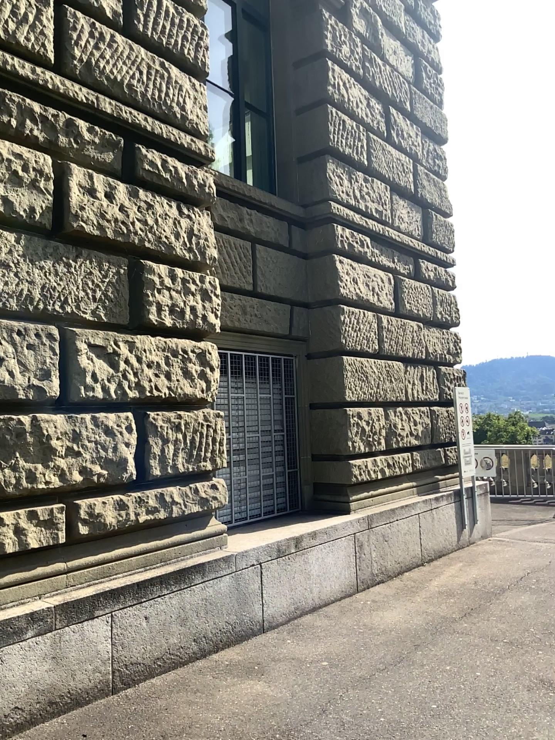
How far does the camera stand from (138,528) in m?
3.88

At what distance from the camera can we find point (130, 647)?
3557 mm

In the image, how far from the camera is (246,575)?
4391 millimetres

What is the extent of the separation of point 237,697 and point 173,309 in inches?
95.6

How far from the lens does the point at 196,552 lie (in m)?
4.24

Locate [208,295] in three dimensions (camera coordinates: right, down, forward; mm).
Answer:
(-504, -496, 4547)

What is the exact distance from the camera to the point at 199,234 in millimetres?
4559

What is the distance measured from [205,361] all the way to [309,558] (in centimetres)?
183

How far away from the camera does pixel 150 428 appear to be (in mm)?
4023

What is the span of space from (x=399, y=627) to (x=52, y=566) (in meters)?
2.56

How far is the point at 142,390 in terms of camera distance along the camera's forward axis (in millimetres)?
3990

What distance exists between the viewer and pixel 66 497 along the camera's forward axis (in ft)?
11.5

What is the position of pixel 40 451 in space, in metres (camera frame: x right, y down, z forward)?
(-1.31, 0.49, 3.41)

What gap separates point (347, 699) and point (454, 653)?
102 cm

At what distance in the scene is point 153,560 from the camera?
12.9ft

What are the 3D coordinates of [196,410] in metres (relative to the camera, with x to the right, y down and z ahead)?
(-0.56, 0.34, 4.35)

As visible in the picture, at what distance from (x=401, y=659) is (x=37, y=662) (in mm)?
2200
